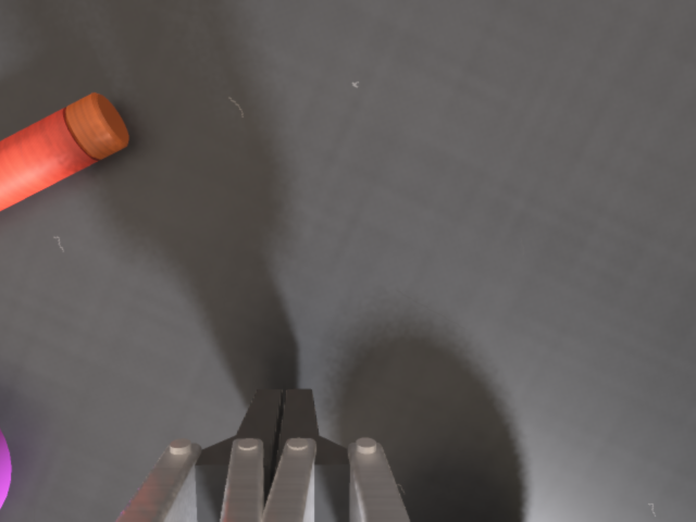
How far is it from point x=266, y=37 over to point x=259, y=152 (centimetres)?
Roughly 3.2 centimetres in a straight line.

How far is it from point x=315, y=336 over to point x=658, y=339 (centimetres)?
Roughly 10.5 centimetres in a straight line.

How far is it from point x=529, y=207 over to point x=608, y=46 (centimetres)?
Roughly 4.9 centimetres in a straight line.

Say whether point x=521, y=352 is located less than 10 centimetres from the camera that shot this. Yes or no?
No

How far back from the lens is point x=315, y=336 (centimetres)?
About 16.0 centimetres.

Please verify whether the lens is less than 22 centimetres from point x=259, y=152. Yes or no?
Yes

